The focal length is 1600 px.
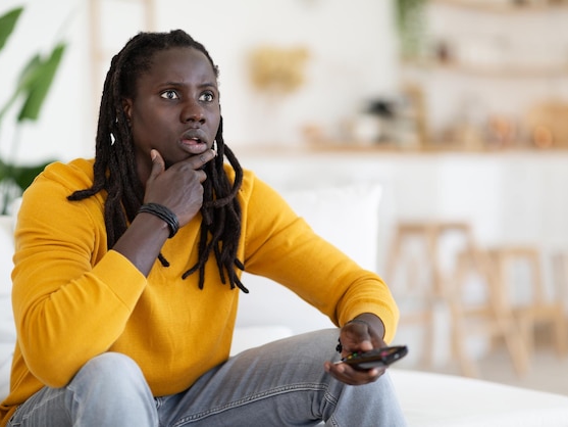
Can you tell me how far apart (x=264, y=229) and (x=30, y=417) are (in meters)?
0.66

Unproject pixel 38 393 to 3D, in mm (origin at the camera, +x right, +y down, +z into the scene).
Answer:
(-391, 286, 2548)

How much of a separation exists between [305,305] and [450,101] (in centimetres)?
787

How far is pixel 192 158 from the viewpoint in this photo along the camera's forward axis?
267 centimetres

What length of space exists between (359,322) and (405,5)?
846 cm

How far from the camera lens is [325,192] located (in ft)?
12.7

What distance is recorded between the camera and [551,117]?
11453mm

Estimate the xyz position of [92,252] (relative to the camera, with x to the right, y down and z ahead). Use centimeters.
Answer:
(-32, 6, 265)

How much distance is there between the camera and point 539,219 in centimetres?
1046

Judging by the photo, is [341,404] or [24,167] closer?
[341,404]

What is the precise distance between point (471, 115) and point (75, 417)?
30.4 feet

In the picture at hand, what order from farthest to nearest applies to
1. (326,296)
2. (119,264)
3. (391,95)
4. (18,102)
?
1. (391,95)
2. (18,102)
3. (326,296)
4. (119,264)

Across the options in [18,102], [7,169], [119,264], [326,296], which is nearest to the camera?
[119,264]

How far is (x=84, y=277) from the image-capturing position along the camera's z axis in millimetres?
2352

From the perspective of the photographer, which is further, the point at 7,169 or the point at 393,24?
the point at 393,24

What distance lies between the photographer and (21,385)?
2652 millimetres

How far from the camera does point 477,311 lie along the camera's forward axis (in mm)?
7680

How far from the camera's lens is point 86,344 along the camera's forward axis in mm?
2313

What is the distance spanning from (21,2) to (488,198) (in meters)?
3.84

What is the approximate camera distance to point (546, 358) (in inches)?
320

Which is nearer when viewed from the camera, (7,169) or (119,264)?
(119,264)

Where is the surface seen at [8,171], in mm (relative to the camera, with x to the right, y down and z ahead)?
(-867, -133, 5044)

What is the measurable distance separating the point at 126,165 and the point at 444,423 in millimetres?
803
